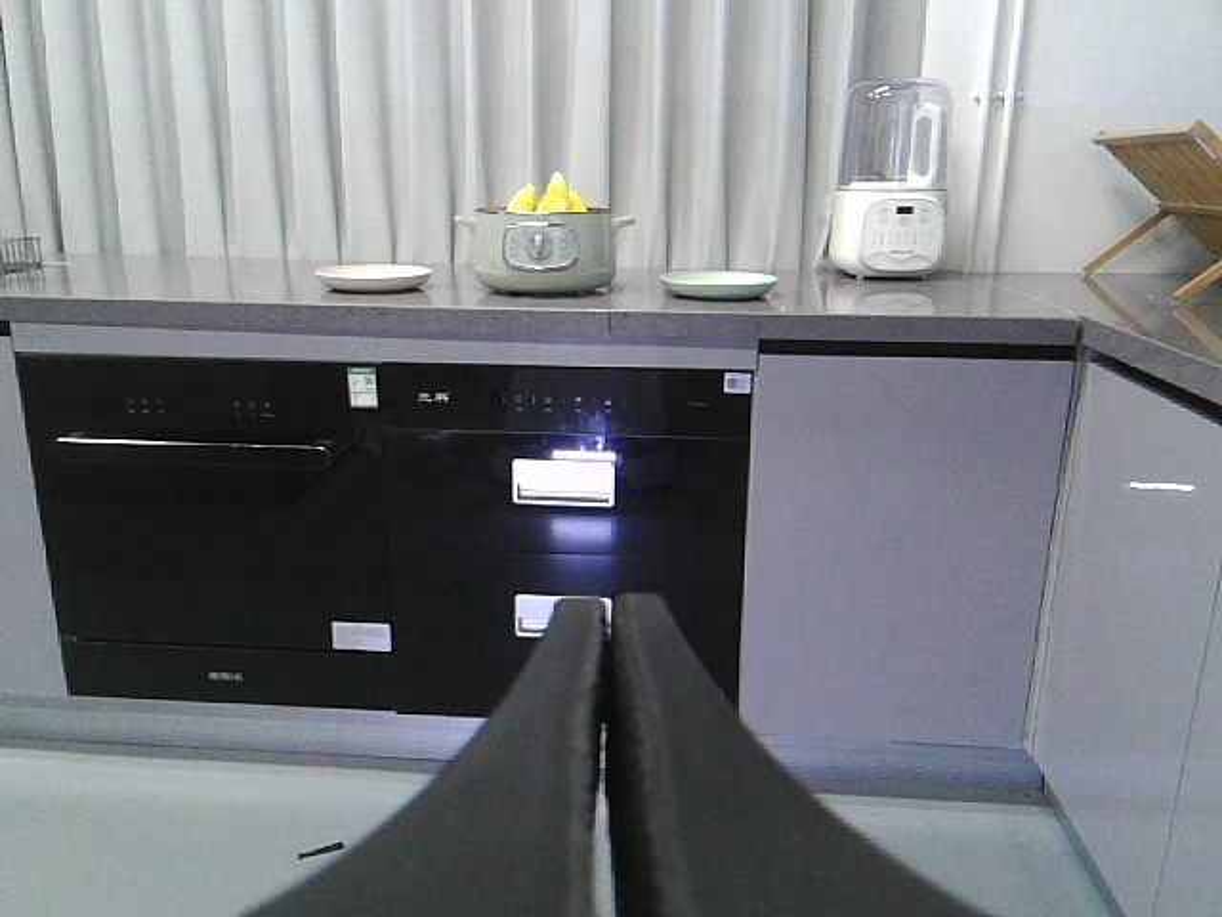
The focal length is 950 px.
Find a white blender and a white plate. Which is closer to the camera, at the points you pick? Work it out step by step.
White blender: at (890, 182), depth ≈ 180.5 cm
White plate: at (373, 276), depth ≈ 159.9 cm
Depths: 159.9 < 180.5
Closer to the camera: white plate
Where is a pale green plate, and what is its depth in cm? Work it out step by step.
Location: (722, 283)
Edges: (663, 285), (776, 285)
Apparent size = 776 − 663 = 113 px
Physical size ≈ 18.1 cm
Depth = focal length × physical size ÷ apparent size = 950 × 18.1 ÷ 113 = 152.2 cm
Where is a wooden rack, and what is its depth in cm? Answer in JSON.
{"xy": [1165, 190], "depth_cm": 178.8}
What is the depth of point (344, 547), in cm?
157.4
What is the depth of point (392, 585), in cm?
158.8
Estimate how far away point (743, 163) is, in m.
1.968
